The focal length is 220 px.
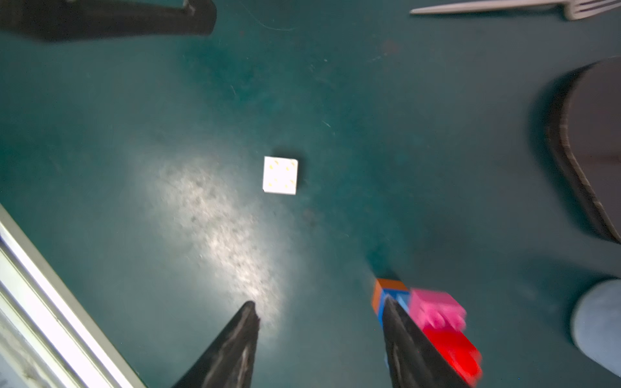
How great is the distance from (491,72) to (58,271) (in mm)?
518

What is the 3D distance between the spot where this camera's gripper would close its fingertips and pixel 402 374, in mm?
38

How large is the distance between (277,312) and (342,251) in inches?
3.98

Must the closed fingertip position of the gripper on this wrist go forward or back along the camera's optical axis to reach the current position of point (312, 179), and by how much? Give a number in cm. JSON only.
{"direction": "forward", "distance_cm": 14.8}

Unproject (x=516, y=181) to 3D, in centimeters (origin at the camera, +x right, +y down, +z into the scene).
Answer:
(23.8, -1.0, 25.6)

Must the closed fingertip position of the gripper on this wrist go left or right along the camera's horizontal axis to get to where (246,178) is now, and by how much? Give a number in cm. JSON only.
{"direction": "left", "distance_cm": 7.6}

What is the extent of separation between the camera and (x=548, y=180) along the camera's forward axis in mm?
258

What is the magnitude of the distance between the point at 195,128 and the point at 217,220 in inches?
3.71

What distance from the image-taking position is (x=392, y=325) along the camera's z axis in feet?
0.292

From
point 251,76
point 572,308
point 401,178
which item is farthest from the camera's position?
point 572,308

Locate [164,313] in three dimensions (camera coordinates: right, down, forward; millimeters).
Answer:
(-172, 130, 247)

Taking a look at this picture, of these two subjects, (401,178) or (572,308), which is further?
(572,308)

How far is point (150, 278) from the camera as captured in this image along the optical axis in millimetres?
242

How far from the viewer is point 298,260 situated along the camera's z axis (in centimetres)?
25.1

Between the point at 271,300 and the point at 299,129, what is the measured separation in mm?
185

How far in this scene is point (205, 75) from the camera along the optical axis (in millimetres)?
226

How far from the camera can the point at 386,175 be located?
0.247 m

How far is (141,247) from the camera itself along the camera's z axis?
23.9 centimetres

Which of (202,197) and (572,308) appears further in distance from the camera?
(572,308)

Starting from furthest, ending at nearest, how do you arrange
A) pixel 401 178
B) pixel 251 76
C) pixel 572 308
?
pixel 572 308 > pixel 401 178 > pixel 251 76

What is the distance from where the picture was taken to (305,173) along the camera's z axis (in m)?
0.242

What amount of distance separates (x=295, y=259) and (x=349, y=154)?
0.127m

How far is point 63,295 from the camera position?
0.238 m

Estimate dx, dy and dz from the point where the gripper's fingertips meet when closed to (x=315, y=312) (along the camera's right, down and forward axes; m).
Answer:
(0.000, 0.085, 0.163)

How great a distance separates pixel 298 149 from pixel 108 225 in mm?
219

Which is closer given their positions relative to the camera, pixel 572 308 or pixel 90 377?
pixel 90 377

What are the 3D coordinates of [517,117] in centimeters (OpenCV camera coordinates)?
(23.2, -7.8, 24.9)
